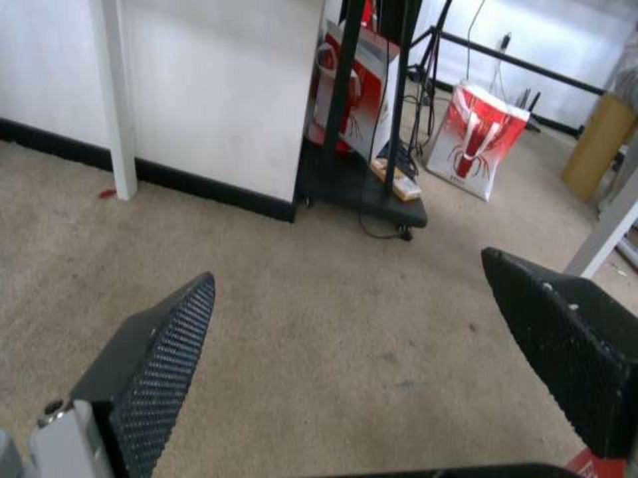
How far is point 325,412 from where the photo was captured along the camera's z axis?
589 millimetres

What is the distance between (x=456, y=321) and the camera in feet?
2.784

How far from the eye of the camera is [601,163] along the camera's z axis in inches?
68.79

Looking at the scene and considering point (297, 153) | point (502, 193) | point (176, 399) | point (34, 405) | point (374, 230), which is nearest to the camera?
point (176, 399)

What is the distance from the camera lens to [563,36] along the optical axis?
8.379ft

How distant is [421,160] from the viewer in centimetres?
152.6

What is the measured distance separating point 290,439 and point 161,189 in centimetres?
63.4

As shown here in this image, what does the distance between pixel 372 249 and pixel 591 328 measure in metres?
0.889

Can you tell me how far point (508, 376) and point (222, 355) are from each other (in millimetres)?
654

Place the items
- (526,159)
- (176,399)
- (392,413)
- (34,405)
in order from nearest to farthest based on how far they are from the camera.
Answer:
(176,399), (34,405), (392,413), (526,159)

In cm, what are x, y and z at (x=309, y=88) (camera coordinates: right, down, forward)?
(-2.5, -28.7, 78.8)

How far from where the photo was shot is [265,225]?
2.961 feet

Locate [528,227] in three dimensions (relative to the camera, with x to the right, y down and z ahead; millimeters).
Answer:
(876, -57, 1353)

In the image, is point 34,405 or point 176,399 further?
point 34,405

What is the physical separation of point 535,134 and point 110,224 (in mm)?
2900

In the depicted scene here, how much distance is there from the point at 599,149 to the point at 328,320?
6.120 feet

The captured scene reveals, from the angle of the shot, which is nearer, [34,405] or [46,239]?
[34,405]

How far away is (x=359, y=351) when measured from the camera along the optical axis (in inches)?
27.69

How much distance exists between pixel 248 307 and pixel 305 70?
0.433 m

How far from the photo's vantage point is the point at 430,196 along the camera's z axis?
51.22 inches

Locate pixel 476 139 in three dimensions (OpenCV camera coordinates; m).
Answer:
(0.640, -0.324, 1.316)

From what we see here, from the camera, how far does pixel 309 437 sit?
0.552m

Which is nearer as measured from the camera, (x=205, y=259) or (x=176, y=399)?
(x=176, y=399)
